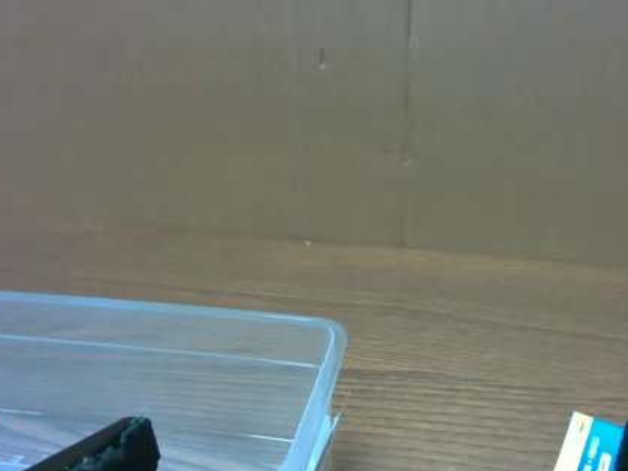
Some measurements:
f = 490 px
depth of the container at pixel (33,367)
Answer: 34.4 centimetres
L/R offset to the container from the tips?
Answer: 24.9 centimetres left
